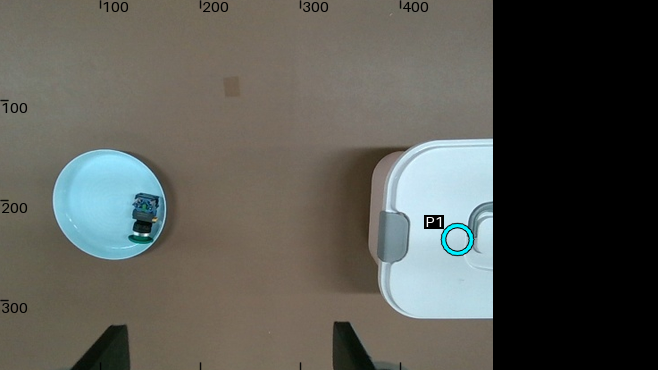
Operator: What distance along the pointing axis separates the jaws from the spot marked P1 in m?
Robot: 0.268 m.
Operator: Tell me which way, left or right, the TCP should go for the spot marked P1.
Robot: Right.
